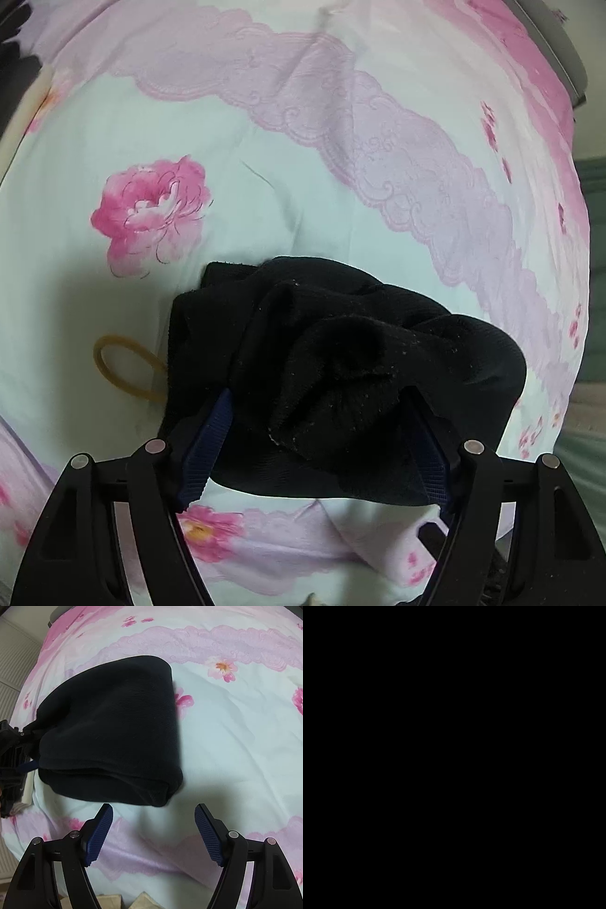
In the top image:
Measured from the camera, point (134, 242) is 0.13 meters away.
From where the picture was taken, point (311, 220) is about 0.18 meters away.
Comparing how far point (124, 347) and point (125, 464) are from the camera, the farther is point (124, 347).
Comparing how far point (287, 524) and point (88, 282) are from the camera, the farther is point (287, 524).
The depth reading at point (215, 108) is 0.15 meters.
